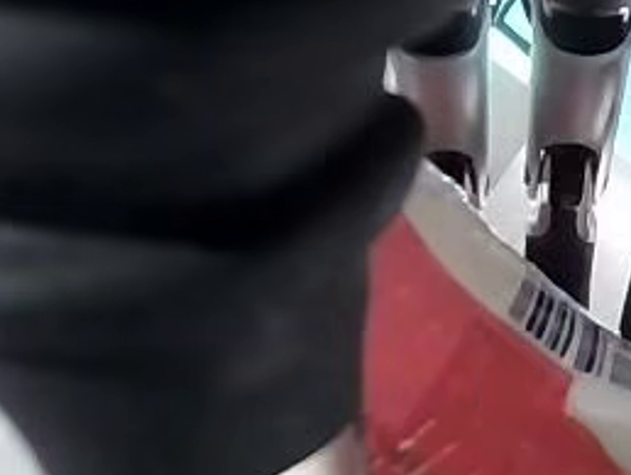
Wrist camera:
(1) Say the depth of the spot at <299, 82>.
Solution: Somewhere near 2.2in.
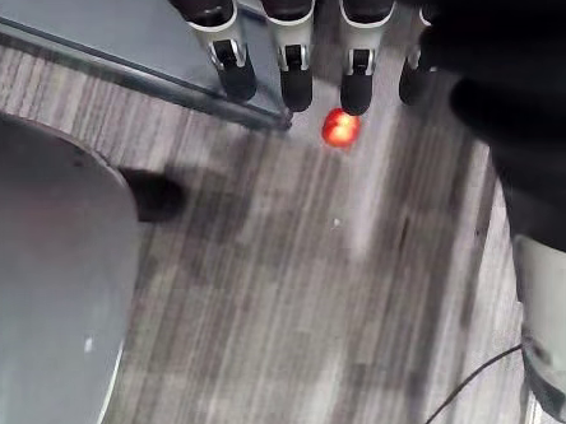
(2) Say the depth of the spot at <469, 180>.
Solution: Somewhere near 26.3in.
